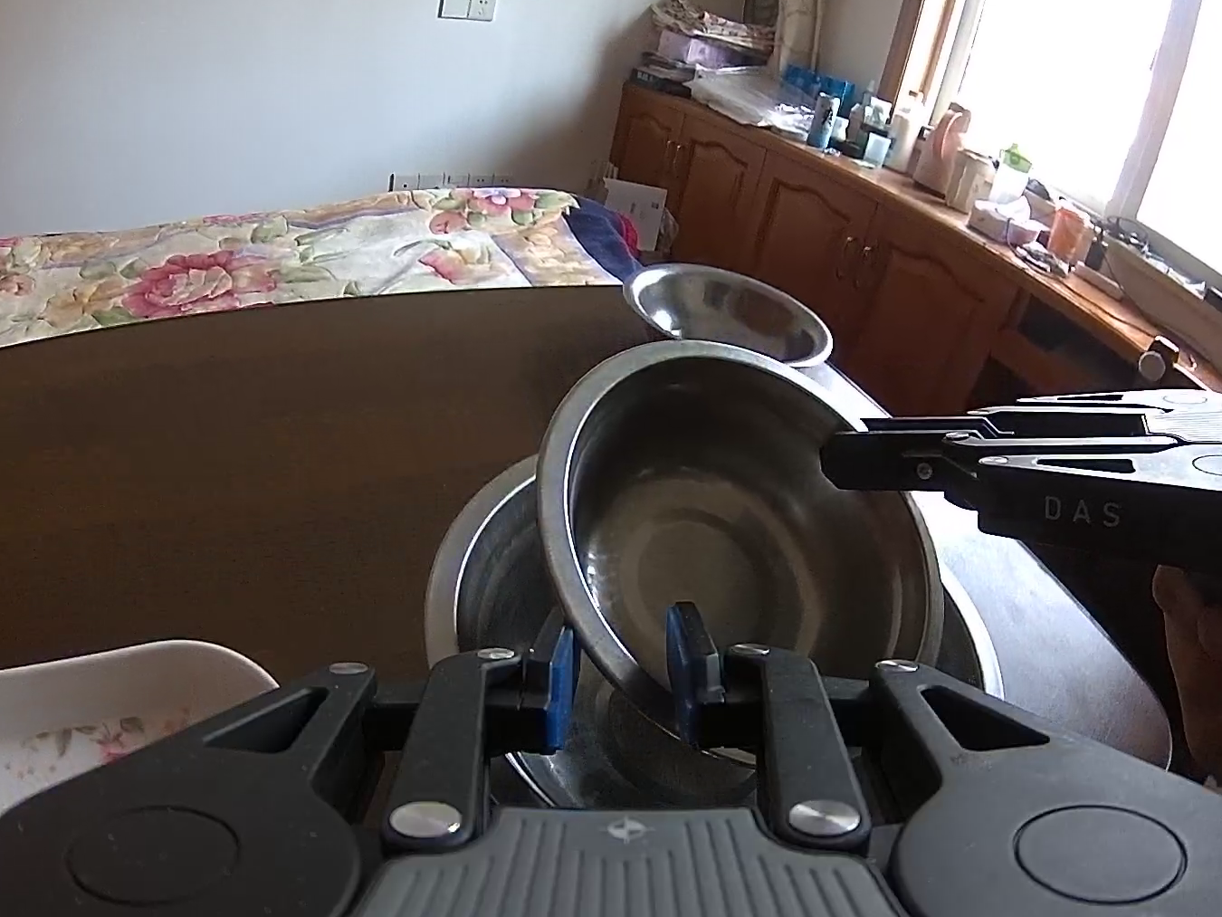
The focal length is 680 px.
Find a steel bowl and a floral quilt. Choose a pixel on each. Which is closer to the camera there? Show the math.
Steel bowl: at (685, 301), depth: about 43.5 cm
Floral quilt: at (278, 261), depth: about 100.3 cm
Compare the depths: 43.5 < 100.3
Answer: steel bowl
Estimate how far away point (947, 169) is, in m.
1.369
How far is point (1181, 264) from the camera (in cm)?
113.9
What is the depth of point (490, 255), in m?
1.155
